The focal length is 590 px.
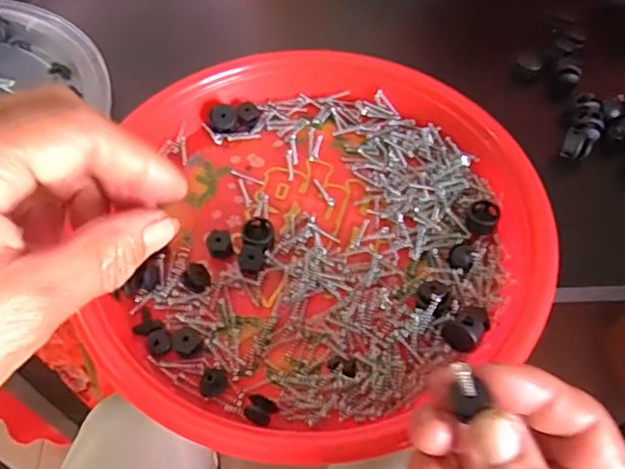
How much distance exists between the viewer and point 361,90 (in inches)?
14.58

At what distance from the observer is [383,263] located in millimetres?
301

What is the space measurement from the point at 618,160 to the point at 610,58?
0.401ft

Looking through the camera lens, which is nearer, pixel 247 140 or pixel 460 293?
pixel 460 293

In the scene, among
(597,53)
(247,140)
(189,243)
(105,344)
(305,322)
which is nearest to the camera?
(105,344)

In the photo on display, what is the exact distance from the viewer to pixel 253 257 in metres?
0.299

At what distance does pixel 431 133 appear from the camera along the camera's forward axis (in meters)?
0.350

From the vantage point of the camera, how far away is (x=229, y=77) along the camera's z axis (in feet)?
1.187

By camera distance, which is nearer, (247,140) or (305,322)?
(305,322)

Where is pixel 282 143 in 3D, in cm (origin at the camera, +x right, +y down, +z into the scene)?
(-1.8, -5.5, 35.6)

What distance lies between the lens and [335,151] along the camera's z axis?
0.350 m

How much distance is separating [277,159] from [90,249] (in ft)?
0.616

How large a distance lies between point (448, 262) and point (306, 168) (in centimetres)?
10.0

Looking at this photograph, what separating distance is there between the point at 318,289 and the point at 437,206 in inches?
3.23

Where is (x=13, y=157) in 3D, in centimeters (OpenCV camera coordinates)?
(-7.7, -2.0, 15.2)

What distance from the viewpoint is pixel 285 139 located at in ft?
1.171

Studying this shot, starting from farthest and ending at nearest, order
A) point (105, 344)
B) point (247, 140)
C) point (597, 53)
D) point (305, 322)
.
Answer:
point (597, 53) → point (247, 140) → point (305, 322) → point (105, 344)

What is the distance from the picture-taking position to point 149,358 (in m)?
0.280

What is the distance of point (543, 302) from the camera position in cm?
27.2

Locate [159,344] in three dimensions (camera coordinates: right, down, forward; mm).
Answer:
(-72, 51, 275)

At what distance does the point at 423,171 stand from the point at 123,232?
0.653 ft

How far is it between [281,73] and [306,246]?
12.5 centimetres
